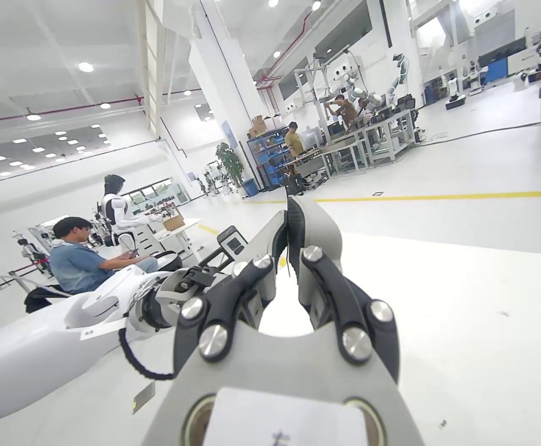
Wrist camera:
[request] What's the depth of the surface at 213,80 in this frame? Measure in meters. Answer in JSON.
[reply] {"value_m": 4.67}
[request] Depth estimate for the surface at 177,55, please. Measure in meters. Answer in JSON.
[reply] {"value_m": 5.28}
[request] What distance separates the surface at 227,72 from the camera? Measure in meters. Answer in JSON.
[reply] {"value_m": 4.84}
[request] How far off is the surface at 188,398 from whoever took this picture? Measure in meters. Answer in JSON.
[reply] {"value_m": 0.05}
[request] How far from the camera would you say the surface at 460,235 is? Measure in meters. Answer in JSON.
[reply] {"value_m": 1.42}
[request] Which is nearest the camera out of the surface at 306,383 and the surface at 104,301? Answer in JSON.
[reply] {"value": "surface at 306,383"}
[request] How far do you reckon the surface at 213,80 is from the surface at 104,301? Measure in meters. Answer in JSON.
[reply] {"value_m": 5.74}
